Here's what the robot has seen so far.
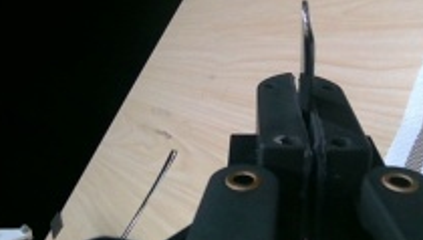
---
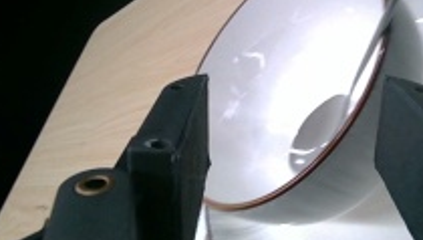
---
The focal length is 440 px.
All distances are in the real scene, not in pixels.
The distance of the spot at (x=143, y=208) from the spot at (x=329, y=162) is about 3 in.
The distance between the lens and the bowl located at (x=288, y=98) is 9 in.
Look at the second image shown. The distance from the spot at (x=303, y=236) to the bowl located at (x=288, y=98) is 3 in.
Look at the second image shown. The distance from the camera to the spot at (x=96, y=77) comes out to 26 in.
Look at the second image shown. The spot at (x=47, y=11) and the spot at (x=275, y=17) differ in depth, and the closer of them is the spot at (x=275, y=17).
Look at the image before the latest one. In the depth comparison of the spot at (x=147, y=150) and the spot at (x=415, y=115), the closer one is the spot at (x=415, y=115).
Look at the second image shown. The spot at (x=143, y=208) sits 3 in from the camera.
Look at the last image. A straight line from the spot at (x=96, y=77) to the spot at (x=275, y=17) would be 19 in long.
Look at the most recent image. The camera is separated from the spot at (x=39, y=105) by 52 in.
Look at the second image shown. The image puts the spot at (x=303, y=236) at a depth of 8 in.
